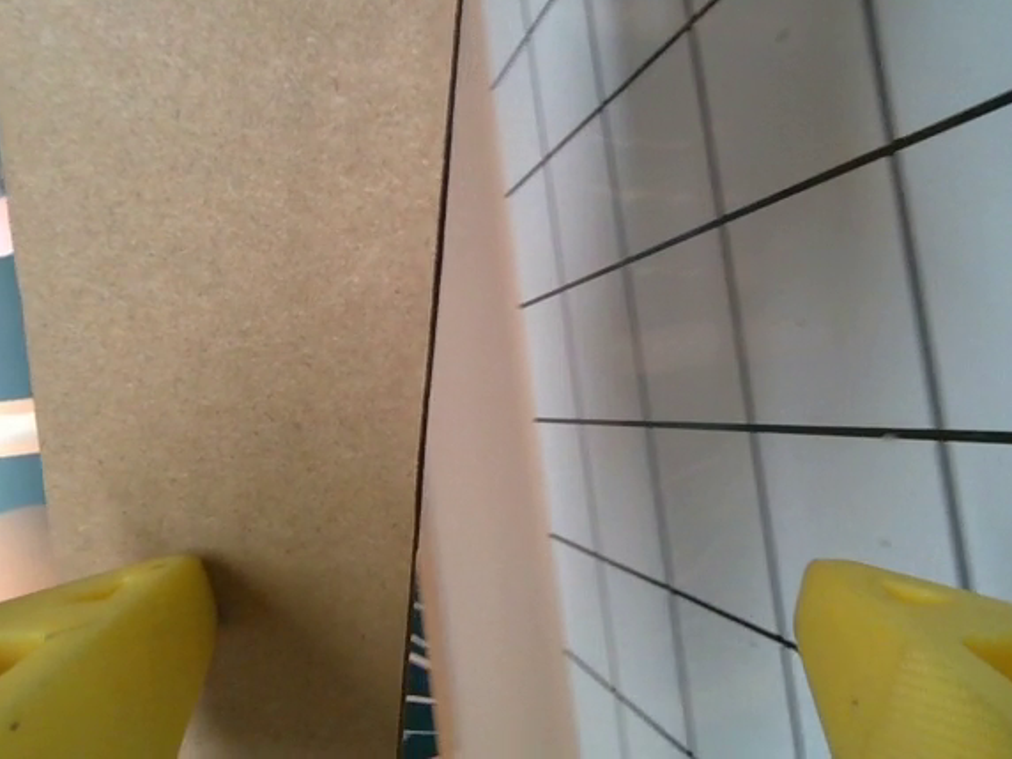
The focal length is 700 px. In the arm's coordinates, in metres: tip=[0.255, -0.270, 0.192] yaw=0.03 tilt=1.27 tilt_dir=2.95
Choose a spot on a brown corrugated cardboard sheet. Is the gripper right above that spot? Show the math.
Brown corrugated cardboard sheet: pixel (222, 82)
Spot straight below the gripper: (502, 593)
Offset right in the picture ≈ -0.005 m
Offset up in the picture ≈ 0.065 m
Picture right, in the arm's axes = (cos(yaw), sin(yaw)) = (cos(0.03), sin(0.03)) = (1.000, 0.030)
Picture up, in the arm's axes = (-sin(yaw), cos(yaw)) = (-0.030, 1.000)
Move = offset right * picture right + offset up * picture up = -0.005 * (1.000, 0.030) + 0.065 * (-0.030, 1.000) = (-0.007, 0.065) m
New position = tip + move = (0.255, -0.270) + (-0.007, 0.065) = (0.248, -0.205) m
Distance to move = sqrt((-0.007)^2 + 0.065^2) = 0.065 m
Lined up (within 0.02 m)? 0.065 >= 0.02, so no
